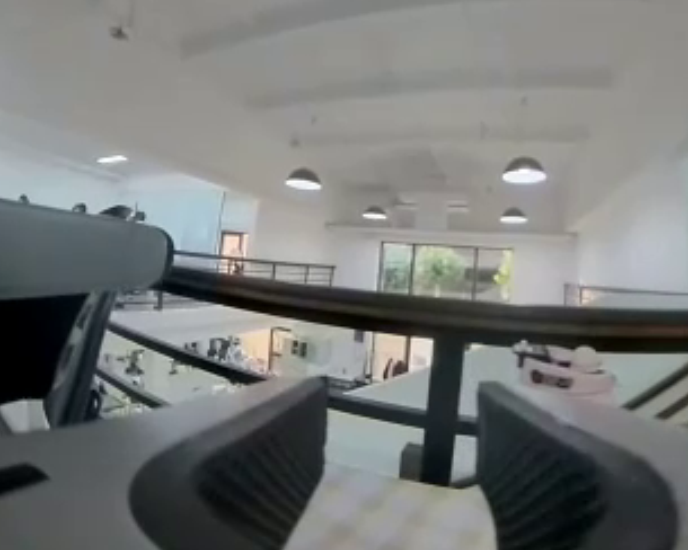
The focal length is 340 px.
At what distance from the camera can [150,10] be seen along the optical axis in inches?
127.86

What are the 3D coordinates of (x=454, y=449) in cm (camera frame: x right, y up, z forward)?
(19.7, -33.7, 60.3)

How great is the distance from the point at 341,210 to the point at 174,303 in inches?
142.19

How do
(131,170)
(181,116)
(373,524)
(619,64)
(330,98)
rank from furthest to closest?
(131,170), (181,116), (330,98), (619,64), (373,524)

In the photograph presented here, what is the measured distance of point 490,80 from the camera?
381.2cm

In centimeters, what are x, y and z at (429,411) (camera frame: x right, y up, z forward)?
(15.5, -26.2, 62.5)

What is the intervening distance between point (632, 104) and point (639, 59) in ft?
1.736

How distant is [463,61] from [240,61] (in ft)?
10.281

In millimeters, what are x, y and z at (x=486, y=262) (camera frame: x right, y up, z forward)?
(2631, 182, 5991)

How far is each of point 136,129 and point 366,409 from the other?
6.412 meters

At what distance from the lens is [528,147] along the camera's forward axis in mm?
5045

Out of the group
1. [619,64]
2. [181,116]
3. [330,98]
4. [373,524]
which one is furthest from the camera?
[181,116]

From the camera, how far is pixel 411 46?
11.393 ft

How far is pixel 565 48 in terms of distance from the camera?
2844 millimetres

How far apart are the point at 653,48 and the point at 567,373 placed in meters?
3.839

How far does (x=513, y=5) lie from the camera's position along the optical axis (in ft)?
8.097

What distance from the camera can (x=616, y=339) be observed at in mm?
483

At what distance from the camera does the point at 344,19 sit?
315.3cm

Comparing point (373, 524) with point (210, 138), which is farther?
point (210, 138)

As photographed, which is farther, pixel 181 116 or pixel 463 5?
pixel 181 116

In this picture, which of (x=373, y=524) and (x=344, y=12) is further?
(x=344, y=12)

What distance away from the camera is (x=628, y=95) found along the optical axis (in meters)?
2.695

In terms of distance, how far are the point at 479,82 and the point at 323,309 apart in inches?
178.87
